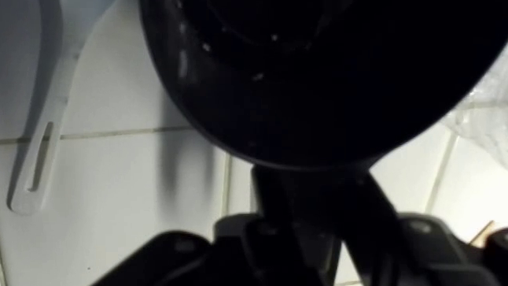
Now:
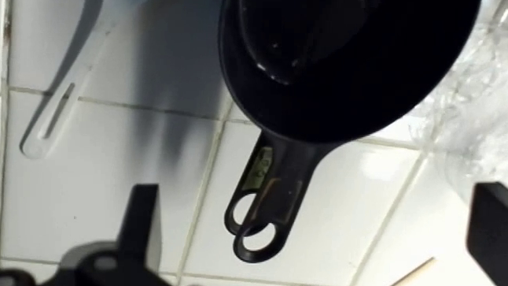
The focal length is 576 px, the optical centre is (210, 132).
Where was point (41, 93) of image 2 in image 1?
[16, 141]
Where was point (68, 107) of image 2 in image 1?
[51, 150]
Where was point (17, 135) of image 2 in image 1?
[2, 192]
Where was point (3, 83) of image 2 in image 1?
out of view
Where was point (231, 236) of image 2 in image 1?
hidden
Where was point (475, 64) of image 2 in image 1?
hidden
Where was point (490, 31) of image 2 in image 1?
out of view
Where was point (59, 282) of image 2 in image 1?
on the gripper
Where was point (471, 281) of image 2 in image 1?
out of view
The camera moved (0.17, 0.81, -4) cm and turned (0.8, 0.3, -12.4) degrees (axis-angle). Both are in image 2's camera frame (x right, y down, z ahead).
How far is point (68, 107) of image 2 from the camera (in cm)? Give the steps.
Same point in image 1: (51, 150)
Lens distortion: small
With the camera's turn undone = (51, 150) rotated by (-0.8, -0.3, 12.4) degrees = (47, 123)
Shift in x = 47 - 68 = -21 px
Pixels from centre = 47 - 210 = -163 px
Depth = (focal length * move right - pixels from centre * move ahead) / shift = (576 * 0.17 - (-163) * (-4)) / (-21) = (97.92 - 652) / (-21) = -554.08 / (-21) = 26.4 cm
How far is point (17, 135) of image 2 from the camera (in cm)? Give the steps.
Same point in image 1: (2, 192)
Lens distortion: small
With the camera's turn undone = (2, 192) rotated by (-0.8, -0.3, 12.4) degrees = (-11, 154)
Shift in x = -11 - 17 = -28 px
Pixels from centre = -11 - 210 = -221 px
Depth = (focal length * move right - pixels from centre * move ahead) / shift = (576 * 0.17 - (-221) * (-4)) / (-28) = (97.92 - 884) / (-28) = -786.08 / (-28) = 28.1 cm
